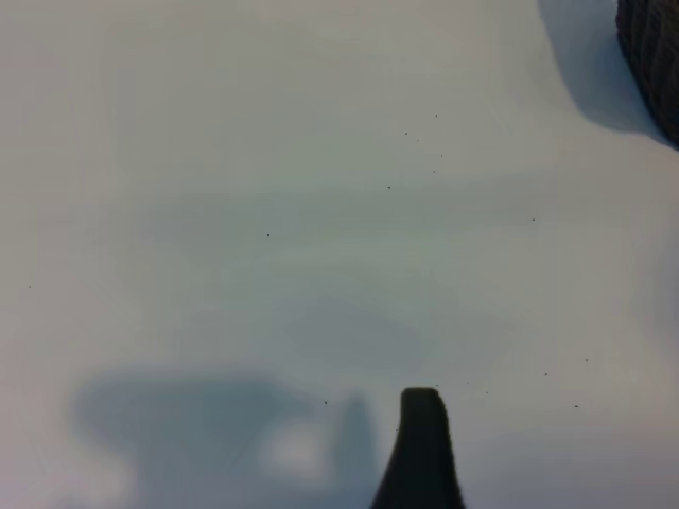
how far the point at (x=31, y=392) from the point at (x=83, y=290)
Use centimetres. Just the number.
6.5
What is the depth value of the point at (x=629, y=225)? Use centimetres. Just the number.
36.9
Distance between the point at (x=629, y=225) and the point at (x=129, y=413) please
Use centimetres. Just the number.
33.3
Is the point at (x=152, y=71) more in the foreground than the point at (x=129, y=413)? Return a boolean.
False
